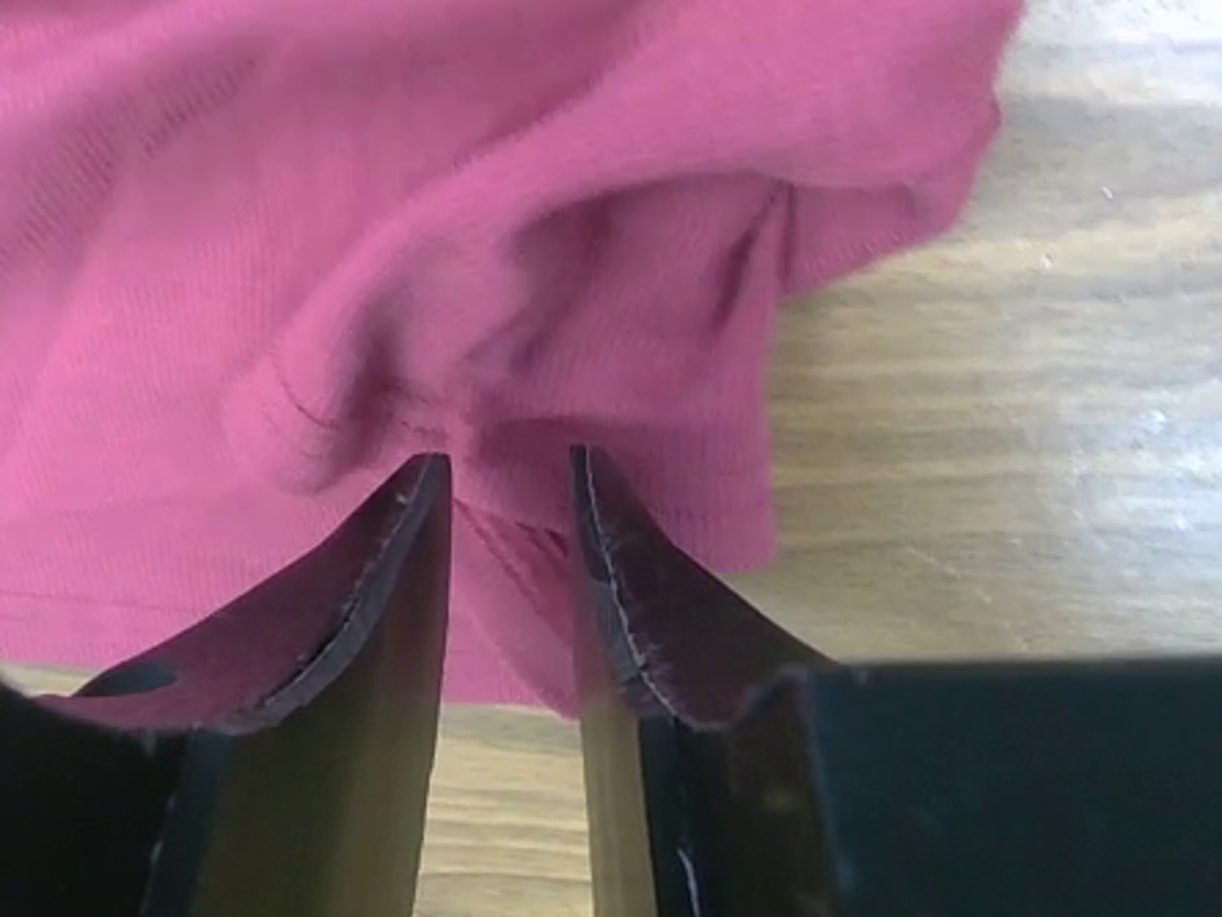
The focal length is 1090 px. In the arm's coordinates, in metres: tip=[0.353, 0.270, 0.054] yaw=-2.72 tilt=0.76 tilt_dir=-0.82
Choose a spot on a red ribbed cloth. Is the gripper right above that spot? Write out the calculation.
Red ribbed cloth: at (224, 89)
Going straight down, the gripper lands at: (534, 455)
Offset right in the image ~ -0.038 m
Offset up in the image ~ 0.053 m
Image right, in the arm's axes = (cos(yaw), sin(yaw)) = (cos(-2.72), sin(-2.72)) = (-0.912, -0.409)
Image up, in the arm's axes = (-sin(yaw), cos(yaw)) = (0.409, -0.912)
Move = offset right * image right + offset up * image up = -0.038 * (-0.912, -0.409) + 0.053 * (0.409, -0.912) = (0.056, -0.033) m
Goal = tip + move = (0.353, 0.270) + (0.056, -0.033) = (0.409, 0.237) m
Distance to move = sqrt(0.056**2 + (-0.033)**2) = 0.065 m
Lined up (within 0.02 m)? 0.065 >= 0.02, so no
